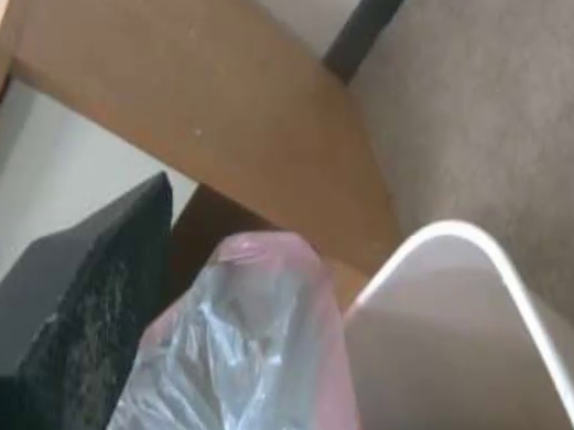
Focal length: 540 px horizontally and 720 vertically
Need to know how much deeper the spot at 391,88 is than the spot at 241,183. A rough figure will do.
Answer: Along the optical axis, the spot at 391,88 is offset behind the spot at 241,183 by 260 mm.
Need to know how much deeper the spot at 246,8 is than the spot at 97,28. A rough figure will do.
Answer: Along the optical axis, the spot at 246,8 is offset behind the spot at 97,28 by 249 mm.
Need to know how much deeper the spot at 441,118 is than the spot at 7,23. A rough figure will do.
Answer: Along the optical axis, the spot at 441,118 is offset behind the spot at 7,23 by 262 mm.
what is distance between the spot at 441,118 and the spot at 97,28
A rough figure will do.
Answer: From the spot at 441,118 to the spot at 97,28 it is 404 mm.
